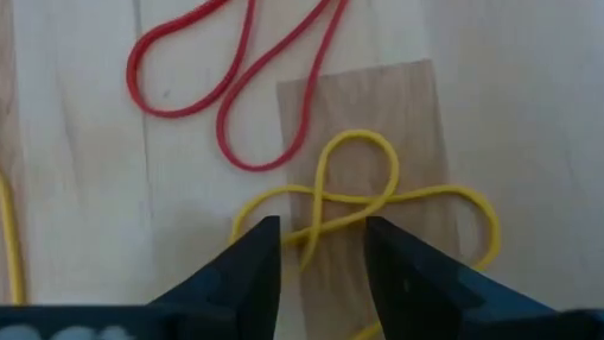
### Along the viewing direction, how far away is the spot at pixel <387, 49>?
11cm

### depth of the spot at pixel <544, 146>
10cm

### How much is the distance from the spot at pixel <46, 105> to the spot at pixel <19, 158>?
2cm

### i need the depth for the spot at pixel <275, 111>
11cm

### How far back from the lens is the spot at pixel <71, 104>?
12cm

### I want to know how far the spot at pixel <46, 105> is from the camera.
12cm

